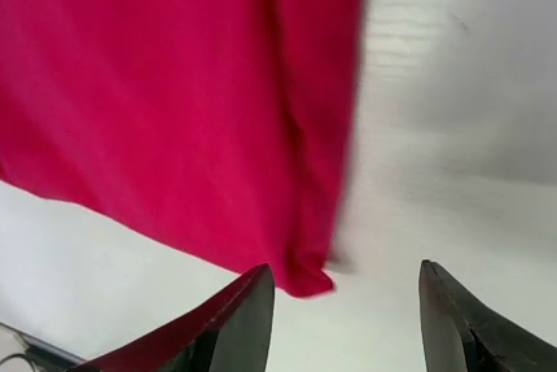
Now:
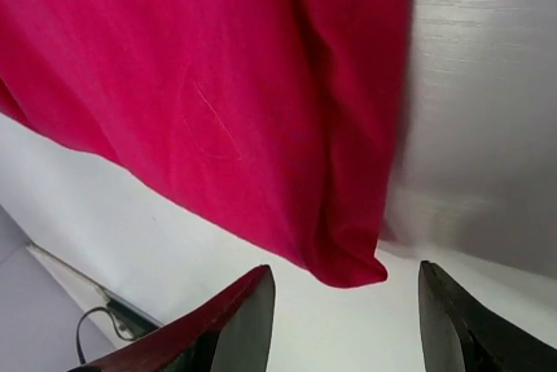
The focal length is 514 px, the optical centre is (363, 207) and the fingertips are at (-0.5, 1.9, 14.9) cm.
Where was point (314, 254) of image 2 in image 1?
[281, 272]
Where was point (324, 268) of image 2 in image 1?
[289, 281]
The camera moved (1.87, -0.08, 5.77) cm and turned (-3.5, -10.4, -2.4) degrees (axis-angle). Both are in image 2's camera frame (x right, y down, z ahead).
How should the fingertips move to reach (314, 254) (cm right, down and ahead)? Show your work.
Match in image 1: (281, 272)
Lens distortion: small
Corrected for the turn = (281, 272) rotated by (3.5, 10.4, 2.4) degrees = (373, 238)
Shift in x = 373 - 314 = 59 px
Pixels from centre = 373 - 363 = 10 px
Depth = (focal length * move right - pixels from centre * move ahead) / shift = (514 * 1.87 - 10 * 5.77) / 59 = (961.18 - 57.7) / 59 = 903.48 / 59 = 15.3 cm
Right of the camera = (x - centre x) * depth / focal length = (314 - 363) * 15.3 / 514 = -1.5 cm
Down from the camera = (y - centre y) * depth / focal length = (254 - 207) * 15.3 / 514 = 1.4 cm
From the fingertips = (right, down, depth) - fingertips = (-1.5, 1.4, 15.3) - (-0.5, 1.9, 14.9) = (-1.0, -0.5, 0.4) cm
Between the fingers? maybe
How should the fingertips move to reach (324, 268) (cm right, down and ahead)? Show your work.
Match in image 1: (289, 281)
Lens distortion: small
Corrected for the turn = (289, 281) rotated by (3.5, 10.4, 2.4) degrees = (381, 247)
Shift in x = 381 - 324 = 57 px
Pixels from centre = 381 - 363 = 18 px
Depth = (focal length * move right - pixels from centre * move ahead) / shift = (514 * 1.87 - 18 * 5.77) / 57 = (961.18 - 103.86) / 57 = 857.32 / 57 = 15.0 cm
Right of the camera = (x - centre x) * depth / focal length = (324 - 363) * 15.0 / 514 = -1.1 cm
Down from the camera = (y - centre y) * depth / focal length = (268 - 207) * 15.0 / 514 = 1.8 cm
From the fingertips = (right, down, depth) - fingertips = (-1.1, 1.8, 15.0) - (-0.5, 1.9, 14.9) = (-0.6, -0.1, 0.1) cm
Between the fingers? yes
